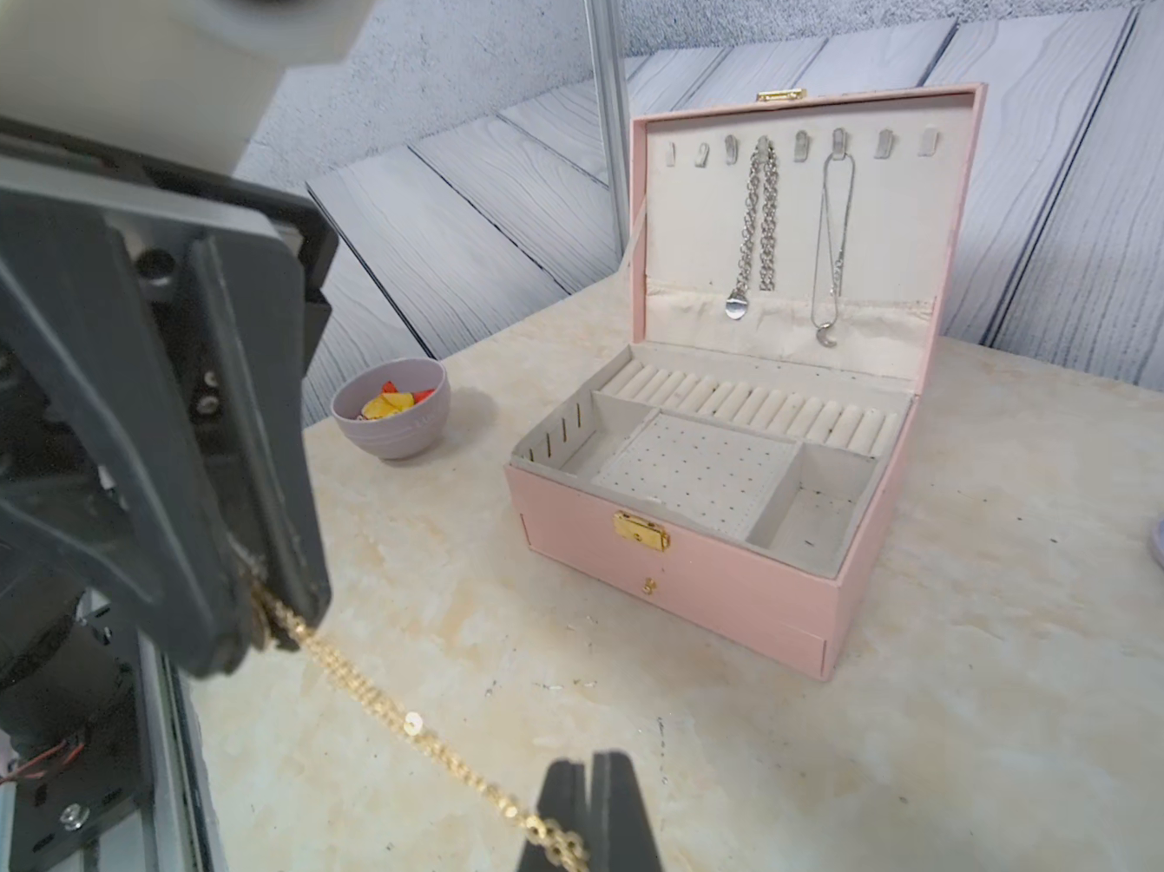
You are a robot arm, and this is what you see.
Distance of the box lid near x=910, y=167 from the lens? A rough figure will do.
about 36 centimeters
37 centimeters wide hole, the box lid near x=910, y=167 pass or not
yes
Could you tell me the width of the jewelry box near x=708, y=477? A rough figure will do.
about 23 centimeters
Need the jewelry box near x=708, y=477's length. A rough figure will do.
about 33 centimeters
depth of the jewelry box near x=708, y=477
A rough figure will do.
about 36 centimeters
